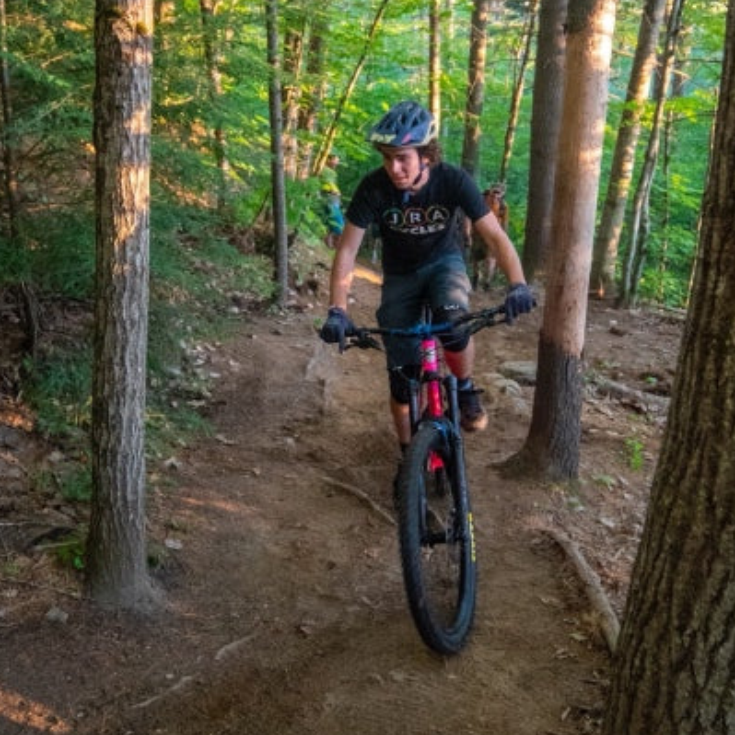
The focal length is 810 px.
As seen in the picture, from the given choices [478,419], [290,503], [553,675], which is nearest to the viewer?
[553,675]

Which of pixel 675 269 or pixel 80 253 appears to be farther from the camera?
pixel 675 269

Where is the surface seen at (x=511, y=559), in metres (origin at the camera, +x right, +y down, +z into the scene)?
(0.90, 1.21, 5.03)

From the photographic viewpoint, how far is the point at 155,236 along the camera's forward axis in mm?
5944

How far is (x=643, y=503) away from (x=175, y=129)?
4543 millimetres

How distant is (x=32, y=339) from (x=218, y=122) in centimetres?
218

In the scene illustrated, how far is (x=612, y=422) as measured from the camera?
25.8ft

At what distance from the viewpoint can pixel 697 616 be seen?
1705 millimetres

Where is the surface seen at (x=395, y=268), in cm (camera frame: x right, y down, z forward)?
(17, -59, 496)

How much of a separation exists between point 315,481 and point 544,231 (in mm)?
8327

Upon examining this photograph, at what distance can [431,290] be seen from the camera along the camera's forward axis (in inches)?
190

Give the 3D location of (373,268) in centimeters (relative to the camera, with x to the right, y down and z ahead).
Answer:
(13, -221, 1851)

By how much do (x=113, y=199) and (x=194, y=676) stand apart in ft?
7.69

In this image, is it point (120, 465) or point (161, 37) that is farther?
point (161, 37)

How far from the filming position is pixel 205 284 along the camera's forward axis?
6301 mm

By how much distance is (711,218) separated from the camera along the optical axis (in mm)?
1685

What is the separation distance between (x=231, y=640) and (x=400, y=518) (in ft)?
3.81

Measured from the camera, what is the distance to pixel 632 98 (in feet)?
42.3

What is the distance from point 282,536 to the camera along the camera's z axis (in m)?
5.26

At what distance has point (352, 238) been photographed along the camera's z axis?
4.72 m

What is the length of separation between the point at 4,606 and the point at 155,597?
761 millimetres

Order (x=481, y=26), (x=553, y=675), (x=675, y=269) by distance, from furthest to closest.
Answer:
(x=675, y=269), (x=481, y=26), (x=553, y=675)

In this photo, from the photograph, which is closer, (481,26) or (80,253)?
(80,253)
